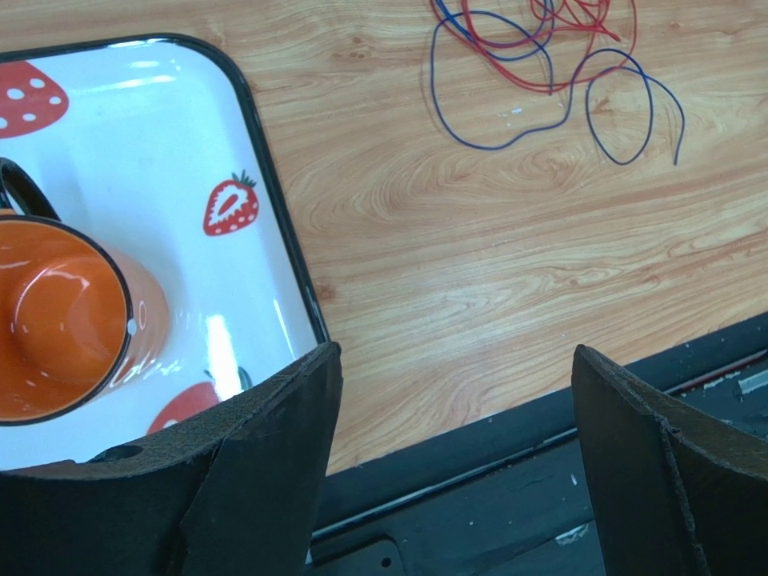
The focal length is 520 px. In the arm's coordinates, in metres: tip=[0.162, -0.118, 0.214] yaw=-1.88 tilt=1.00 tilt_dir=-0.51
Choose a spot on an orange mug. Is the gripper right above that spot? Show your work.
Orange mug: at (36, 318)
Where the gripper would land: (366, 347)
Offset right in the image ≈ -0.184 m
Offset up in the image ≈ 0.016 m
Image right, in the arm's axes = (cos(yaw), sin(yaw)) = (cos(-1.88), sin(-1.88)) = (-0.304, -0.953)
Image up, in the arm's axes = (-sin(yaw), cos(yaw)) = (0.953, -0.304)
Move = offset right × image right + offset up × image up = -0.184 × (-0.304, -0.953) + 0.016 × (0.953, -0.304) = (0.071, 0.170) m
Goal = tip + move = (0.162, -0.118) + (0.071, 0.170) = (0.233, 0.052) m
Length of the move = √(0.071² + 0.170²) = 0.184 m
Lined up (within 0.02 m)? 0.184 ≥ 0.02, so no
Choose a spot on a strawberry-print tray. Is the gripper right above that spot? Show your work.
Strawberry-print tray: at (181, 132)
Where the gripper would land: (366, 347)
Offset right in the image ≈ -0.118 m
Offset up in the image ≈ 0.131 m
Image right, in the arm's axes = (cos(yaw), sin(yaw)) = (cos(-1.88), sin(-1.88)) = (-0.304, -0.953)
Image up, in the arm's axes = (-sin(yaw), cos(yaw)) = (0.953, -0.304)
Move = offset right × image right + offset up × image up = -0.118 × (-0.304, -0.953) + 0.131 × (0.953, -0.304) = (0.161, 0.073) m
Goal = tip + move = (0.162, -0.118) + (0.161, 0.073) = (0.323, -0.045) m
Length of the move = √(0.161² + 0.073²) = 0.177 m
Lined up (within 0.02 m)? 0.177 ≥ 0.02, so no
